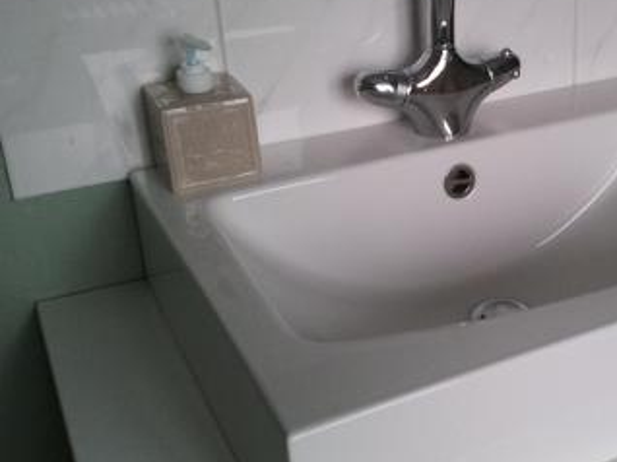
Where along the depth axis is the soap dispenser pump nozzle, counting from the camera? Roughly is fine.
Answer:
1116 mm
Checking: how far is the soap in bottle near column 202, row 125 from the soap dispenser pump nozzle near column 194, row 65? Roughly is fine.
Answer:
49 mm
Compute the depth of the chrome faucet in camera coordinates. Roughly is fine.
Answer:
1217 mm
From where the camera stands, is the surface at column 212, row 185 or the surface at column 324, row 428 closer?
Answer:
the surface at column 324, row 428
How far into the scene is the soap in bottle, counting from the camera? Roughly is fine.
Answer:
1112 mm
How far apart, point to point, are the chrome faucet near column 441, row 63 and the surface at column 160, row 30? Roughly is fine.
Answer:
240 mm
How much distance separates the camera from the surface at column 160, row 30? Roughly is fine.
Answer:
1144 mm
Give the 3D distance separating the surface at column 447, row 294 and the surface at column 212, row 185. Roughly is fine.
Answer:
221 mm
